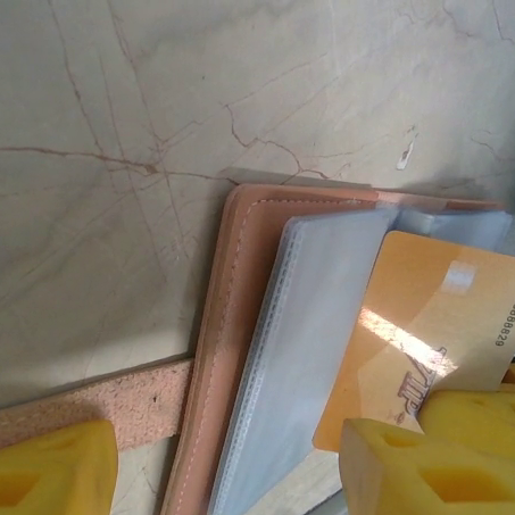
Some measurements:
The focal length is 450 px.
Question: If the robot picked up the pinkish cover seen at (x=227, y=342) and carried it over to the strap seen at (x=38, y=422), would it move up or down in the image?
Answer: Down

Question: Where the strap seen at (x=38, y=422) is the reference, is the orange card seen at (x=434, y=330) right or left of it in the photo?
Answer: Right

Question: From the camera's view, to reach the strap seen at (x=38, y=422), which way must the pinkish cover seen at (x=227, y=342) travel horizontally?
Answer: Left

Question: Depth check: is the strap seen at (x=38, y=422) closer to or farther from the camera than the orange card seen at (x=434, y=330) is? Answer closer or farther.
Answer: Closer

Question: Would the fingertips end up short of the pinkish cover seen at (x=227, y=342) if the gripper moved forward exactly 0.8 centimeters? Write 1 for yes and 0 for no.
Answer: 1

